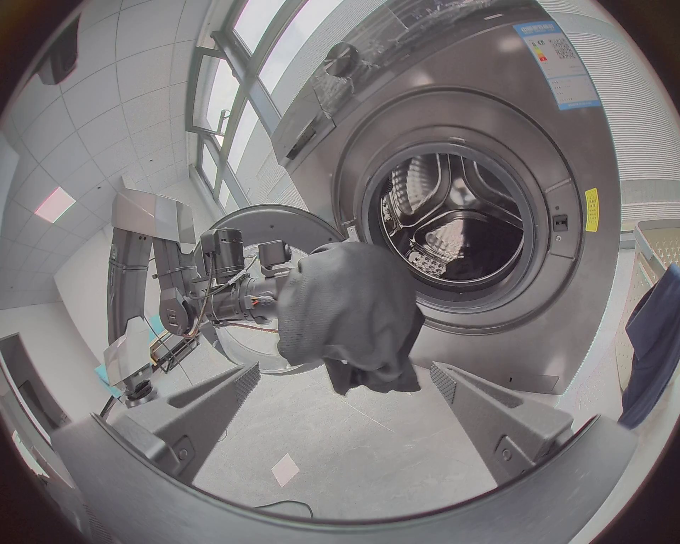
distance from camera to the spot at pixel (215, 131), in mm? 1732
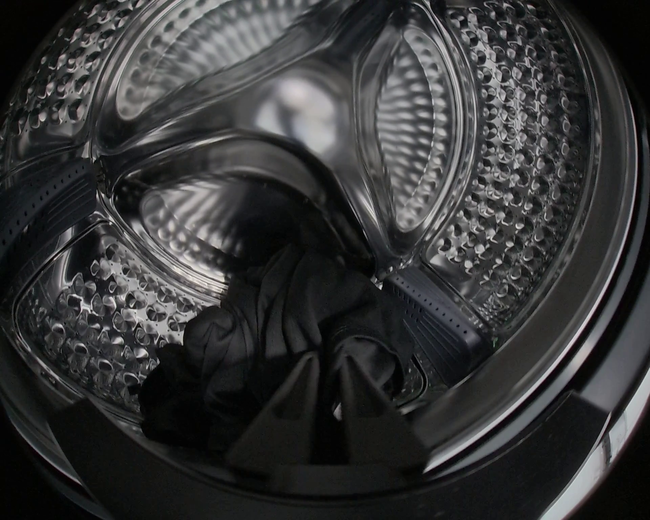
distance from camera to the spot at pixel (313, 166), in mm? 152
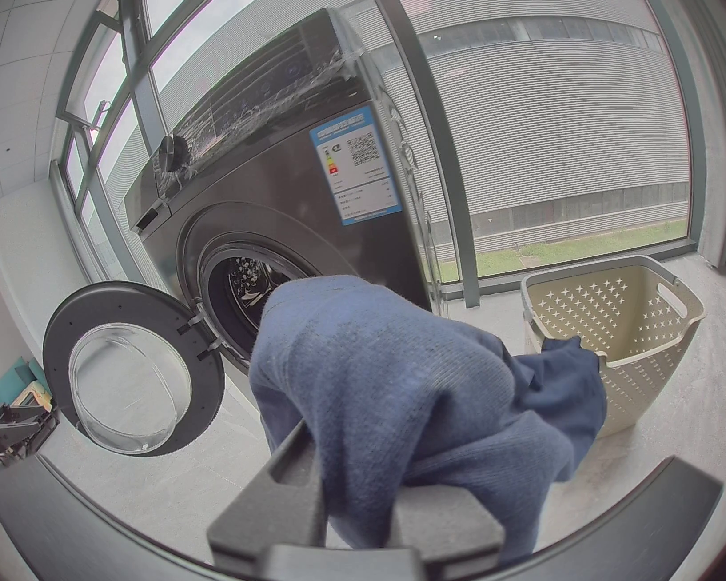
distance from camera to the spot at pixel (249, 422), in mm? 755
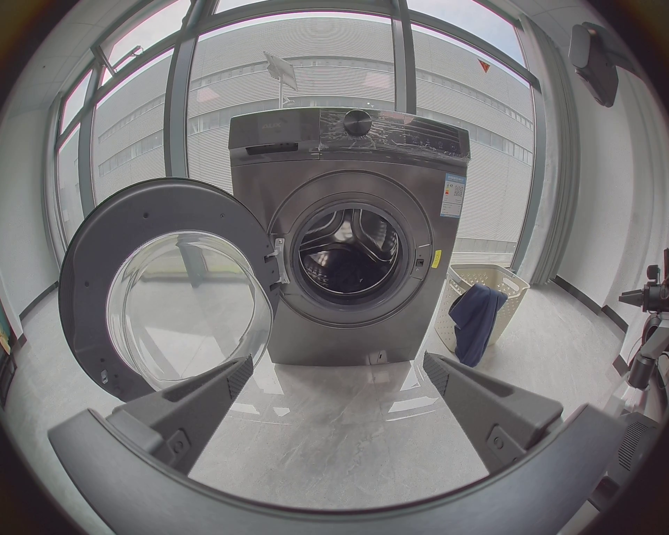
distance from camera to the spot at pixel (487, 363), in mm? 610
